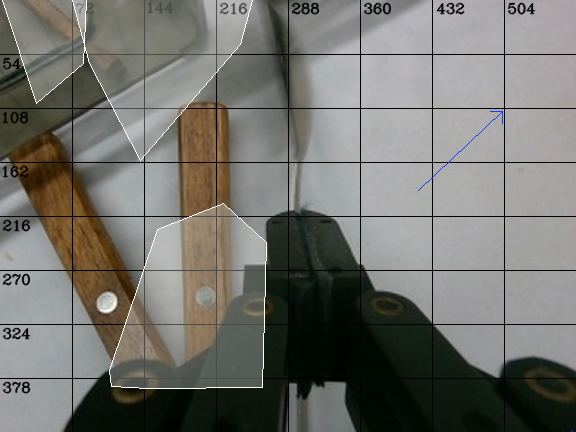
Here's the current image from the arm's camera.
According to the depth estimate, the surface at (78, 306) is 12.1 centimeters from the camera.
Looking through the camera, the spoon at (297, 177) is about 13.4 centimeters away.
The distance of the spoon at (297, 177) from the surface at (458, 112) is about 6.3 centimeters.
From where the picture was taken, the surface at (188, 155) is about 12.1 centimeters away.
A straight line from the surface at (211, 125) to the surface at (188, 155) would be 1.2 centimeters long.
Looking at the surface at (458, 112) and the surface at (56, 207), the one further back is the surface at (458, 112).
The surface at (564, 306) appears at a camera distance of 13.2 centimeters.
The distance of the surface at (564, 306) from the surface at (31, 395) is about 17.2 centimeters.
